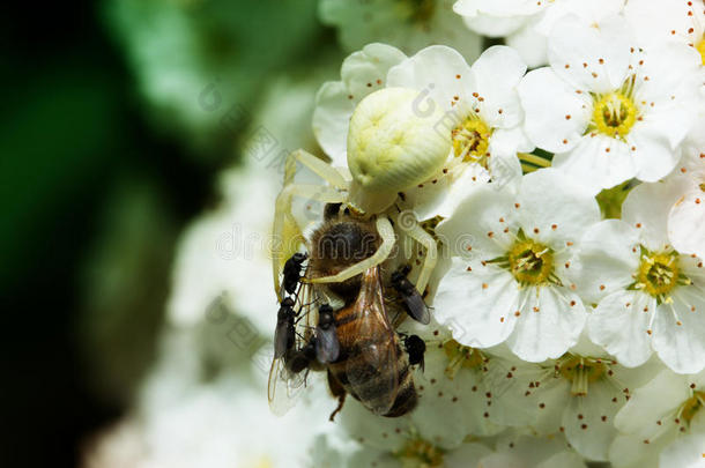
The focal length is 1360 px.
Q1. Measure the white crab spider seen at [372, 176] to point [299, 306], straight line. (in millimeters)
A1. Around 9 mm.

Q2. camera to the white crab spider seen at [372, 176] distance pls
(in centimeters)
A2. Around 7.8 cm.

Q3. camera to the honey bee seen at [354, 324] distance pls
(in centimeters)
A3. Around 7.6 cm.

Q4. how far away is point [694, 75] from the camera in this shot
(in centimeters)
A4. Around 7.8 cm.

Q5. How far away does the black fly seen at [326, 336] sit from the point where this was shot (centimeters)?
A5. Around 7.6 cm.

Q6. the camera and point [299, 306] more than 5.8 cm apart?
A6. Yep.

